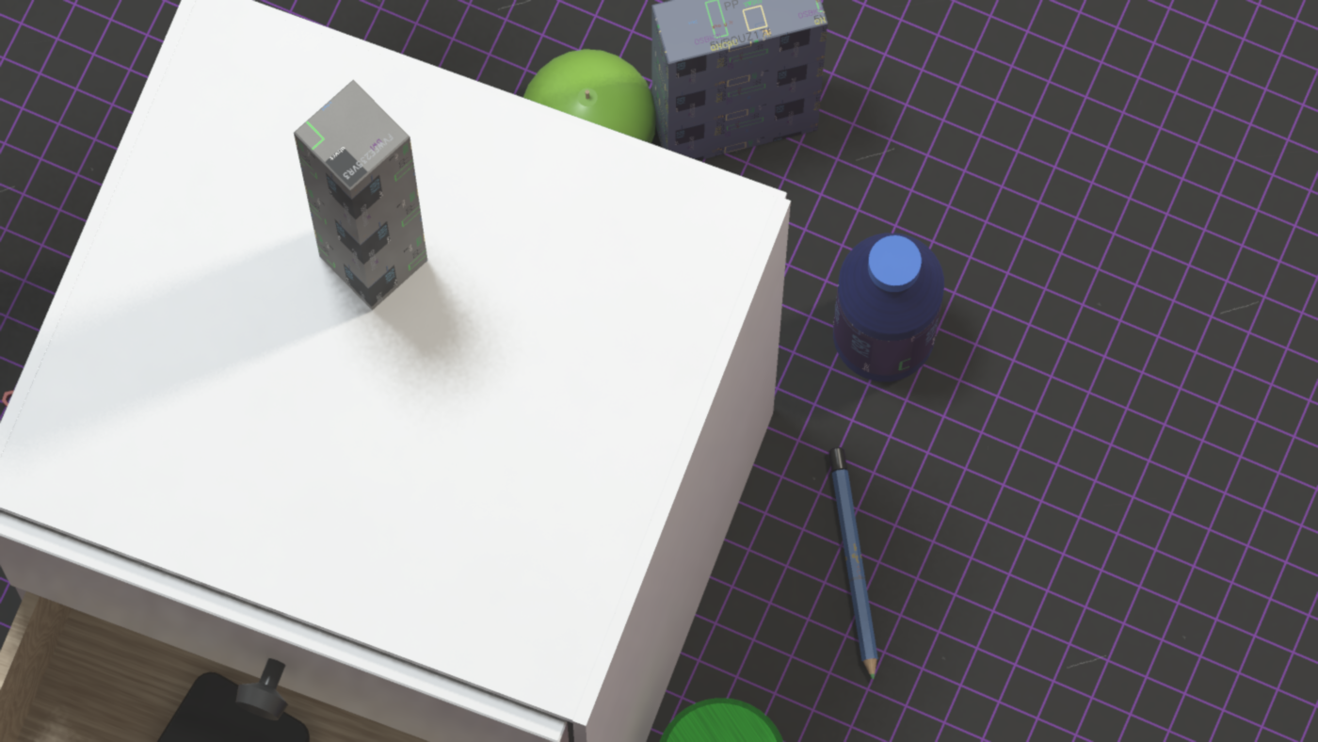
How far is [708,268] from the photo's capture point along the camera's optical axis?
268.9 cm

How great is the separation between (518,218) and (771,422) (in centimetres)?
43.7

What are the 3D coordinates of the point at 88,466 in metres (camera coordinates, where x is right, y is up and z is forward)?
(-0.293, -0.049, 2.660)

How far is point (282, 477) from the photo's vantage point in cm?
265.8

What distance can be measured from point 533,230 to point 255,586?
23.6cm

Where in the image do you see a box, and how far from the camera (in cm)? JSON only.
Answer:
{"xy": [735, 72], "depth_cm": 300.2}

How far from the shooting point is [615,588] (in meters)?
2.642

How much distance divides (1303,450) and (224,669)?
66.6 cm

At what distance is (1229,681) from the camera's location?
3053mm

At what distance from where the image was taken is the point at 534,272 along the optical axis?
268.8cm

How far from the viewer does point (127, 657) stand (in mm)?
2907

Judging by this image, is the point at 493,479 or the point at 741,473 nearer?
the point at 493,479

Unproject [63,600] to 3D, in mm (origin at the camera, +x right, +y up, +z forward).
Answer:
(-318, -122, 2764)

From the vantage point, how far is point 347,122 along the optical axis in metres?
2.496

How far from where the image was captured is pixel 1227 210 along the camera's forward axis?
313.2 centimetres

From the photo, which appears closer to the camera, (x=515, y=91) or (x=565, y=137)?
(x=565, y=137)

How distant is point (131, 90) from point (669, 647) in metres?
0.499

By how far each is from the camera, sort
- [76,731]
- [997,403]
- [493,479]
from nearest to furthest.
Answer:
[493,479] < [76,731] < [997,403]
